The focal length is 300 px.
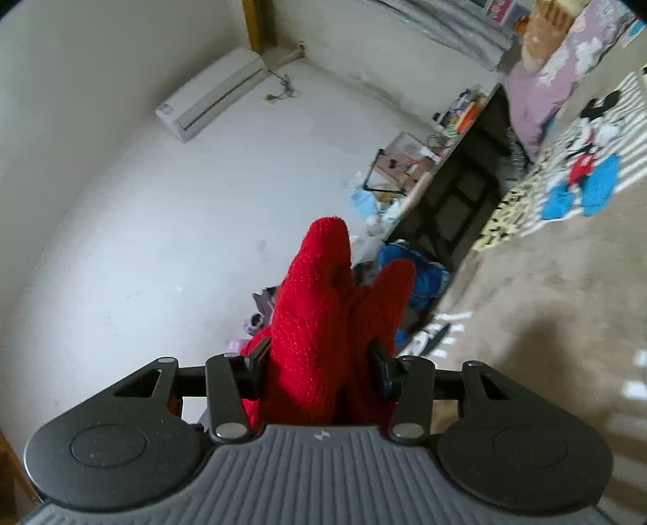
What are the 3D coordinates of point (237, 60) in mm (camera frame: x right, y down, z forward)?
(-585, -1500, 1692)

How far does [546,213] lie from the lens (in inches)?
14.41

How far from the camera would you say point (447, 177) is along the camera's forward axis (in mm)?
1645

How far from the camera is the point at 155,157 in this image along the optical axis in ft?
5.605

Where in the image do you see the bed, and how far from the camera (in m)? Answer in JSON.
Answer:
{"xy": [526, 291], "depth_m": 0.300}

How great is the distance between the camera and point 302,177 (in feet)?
5.472

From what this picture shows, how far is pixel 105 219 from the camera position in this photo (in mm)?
1623

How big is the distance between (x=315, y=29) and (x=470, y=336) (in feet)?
6.887

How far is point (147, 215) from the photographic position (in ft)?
5.341

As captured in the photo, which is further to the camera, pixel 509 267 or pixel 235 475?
pixel 509 267

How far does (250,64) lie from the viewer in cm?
169.5

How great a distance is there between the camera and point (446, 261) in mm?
1168

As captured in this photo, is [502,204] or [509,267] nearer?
[509,267]

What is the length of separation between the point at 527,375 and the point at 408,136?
1801 mm

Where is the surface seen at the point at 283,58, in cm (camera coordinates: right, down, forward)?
(-27.3, -158.6, 181.1)

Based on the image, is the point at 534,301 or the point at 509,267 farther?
the point at 509,267

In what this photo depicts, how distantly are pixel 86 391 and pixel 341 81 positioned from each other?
8.997 ft

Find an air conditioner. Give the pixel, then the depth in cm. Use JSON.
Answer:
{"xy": [210, 95], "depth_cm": 166.3}

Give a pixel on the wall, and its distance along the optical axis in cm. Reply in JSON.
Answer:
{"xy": [162, 242], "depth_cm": 159.5}

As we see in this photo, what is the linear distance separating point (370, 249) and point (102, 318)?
163.2cm

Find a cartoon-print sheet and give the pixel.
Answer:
(582, 170)
